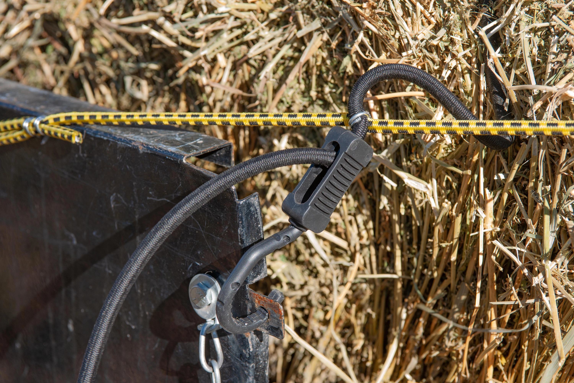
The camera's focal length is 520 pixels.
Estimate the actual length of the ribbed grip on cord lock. 7.7 centimeters, roughly.
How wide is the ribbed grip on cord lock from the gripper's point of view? Approximately 3.0 centimeters.
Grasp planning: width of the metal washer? Somewhere near 2.3 centimeters.
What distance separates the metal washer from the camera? The depth is 40.3 centimeters.
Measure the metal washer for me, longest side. Somewhere around 3.6 centimeters.
